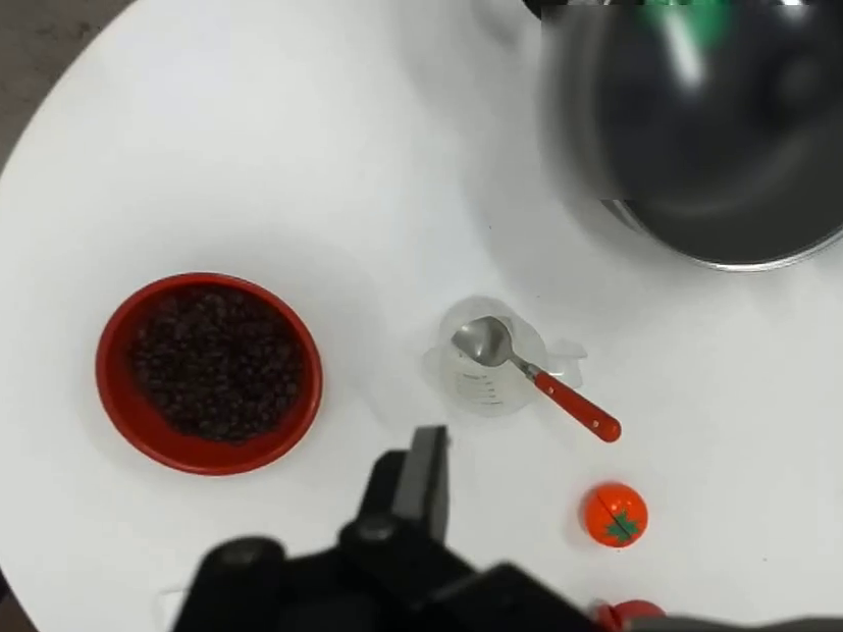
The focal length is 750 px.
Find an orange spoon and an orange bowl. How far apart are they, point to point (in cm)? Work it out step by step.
Orange spoon: at (554, 388), depth ~ 56.1 cm
Orange bowl: at (162, 433), depth ~ 58.6 cm
Gap in the image plane ~ 30.7 cm
Depth gap = 58.6 - 56.1 = 2.5 cm
Distance = sqrt(gap in the image plane**2 + depth gap**2) = sqrt(30.7**2 + 2.5**2) = 30.8 cm
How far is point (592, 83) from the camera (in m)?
0.480
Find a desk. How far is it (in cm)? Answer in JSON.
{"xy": [315, 173], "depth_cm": 57.1}
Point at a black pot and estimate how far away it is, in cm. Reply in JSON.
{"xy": [774, 133], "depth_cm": 61.2}
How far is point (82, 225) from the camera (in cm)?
55.8
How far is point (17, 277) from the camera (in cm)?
56.2
